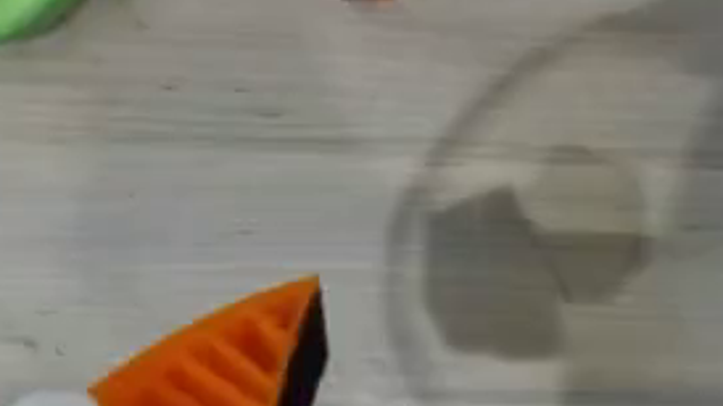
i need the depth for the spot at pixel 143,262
14.8 inches.
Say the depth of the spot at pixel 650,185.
13.0 inches.
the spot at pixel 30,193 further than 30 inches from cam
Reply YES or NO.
NO.
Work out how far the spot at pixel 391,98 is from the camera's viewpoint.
13.7 inches.
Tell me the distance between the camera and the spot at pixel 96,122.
14.7 inches.
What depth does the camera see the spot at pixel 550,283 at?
13.5 inches.
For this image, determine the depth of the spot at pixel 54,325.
15.2 inches.
